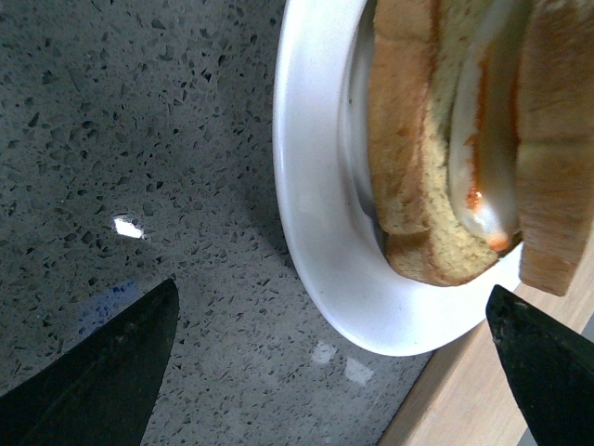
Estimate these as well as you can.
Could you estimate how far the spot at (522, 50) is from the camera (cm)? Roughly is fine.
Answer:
About 7 centimetres from the camera.
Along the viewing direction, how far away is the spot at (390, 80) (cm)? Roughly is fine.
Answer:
The depth is 10 centimetres.
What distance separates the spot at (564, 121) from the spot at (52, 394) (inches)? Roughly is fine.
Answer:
Around 4 inches, point to point.
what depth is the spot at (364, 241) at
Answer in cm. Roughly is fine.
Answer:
Around 13 centimetres.
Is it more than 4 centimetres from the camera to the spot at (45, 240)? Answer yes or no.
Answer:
yes
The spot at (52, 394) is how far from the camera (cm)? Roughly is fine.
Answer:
Looks like 6 centimetres.
